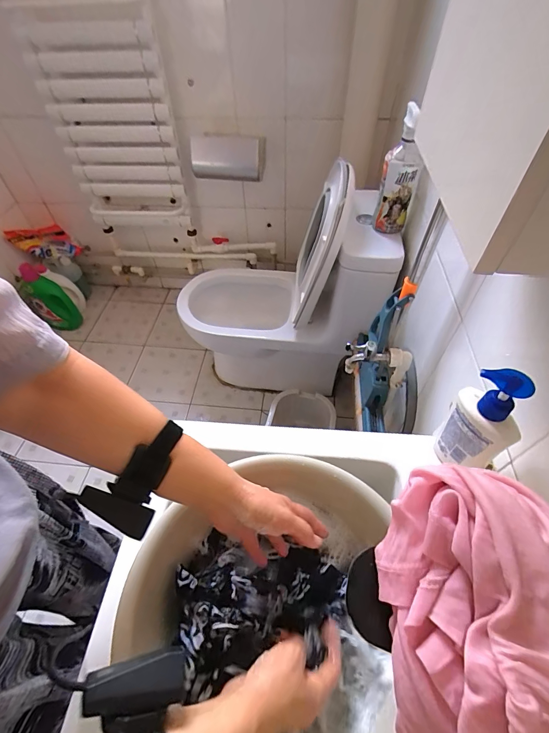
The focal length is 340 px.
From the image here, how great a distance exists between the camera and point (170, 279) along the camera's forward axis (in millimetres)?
1927

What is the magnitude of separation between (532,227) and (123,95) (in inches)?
61.00

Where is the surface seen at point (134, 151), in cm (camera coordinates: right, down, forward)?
(-57.6, -88.4, 140.9)

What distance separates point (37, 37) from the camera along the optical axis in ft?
3.96

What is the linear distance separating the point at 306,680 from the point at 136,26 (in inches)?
63.44

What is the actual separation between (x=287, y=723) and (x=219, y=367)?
131.2cm

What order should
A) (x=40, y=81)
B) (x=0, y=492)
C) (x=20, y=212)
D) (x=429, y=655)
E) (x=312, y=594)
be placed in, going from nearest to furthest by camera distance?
1. (x=429, y=655)
2. (x=0, y=492)
3. (x=312, y=594)
4. (x=40, y=81)
5. (x=20, y=212)

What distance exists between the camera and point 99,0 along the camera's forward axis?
3.514ft

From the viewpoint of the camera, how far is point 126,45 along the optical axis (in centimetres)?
111.4

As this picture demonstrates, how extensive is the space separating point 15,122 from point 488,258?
1845 millimetres

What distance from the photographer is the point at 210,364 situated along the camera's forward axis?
5.325ft

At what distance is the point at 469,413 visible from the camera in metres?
0.39

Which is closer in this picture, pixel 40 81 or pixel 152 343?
pixel 40 81

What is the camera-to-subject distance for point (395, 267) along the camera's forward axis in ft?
2.87

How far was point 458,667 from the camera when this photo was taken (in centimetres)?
15.0

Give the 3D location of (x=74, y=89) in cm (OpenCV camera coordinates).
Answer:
(-75.7, -104.7, 129.5)

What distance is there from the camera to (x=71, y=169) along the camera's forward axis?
1.45 metres

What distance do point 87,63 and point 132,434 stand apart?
1545 mm

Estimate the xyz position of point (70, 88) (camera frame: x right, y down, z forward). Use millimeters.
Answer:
(-772, -1047, 1290)

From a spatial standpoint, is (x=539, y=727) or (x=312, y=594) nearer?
(x=539, y=727)

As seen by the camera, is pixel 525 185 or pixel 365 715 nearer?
pixel 525 185

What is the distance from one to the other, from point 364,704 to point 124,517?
0.33 meters

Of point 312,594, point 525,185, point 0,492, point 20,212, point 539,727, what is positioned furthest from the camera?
point 20,212
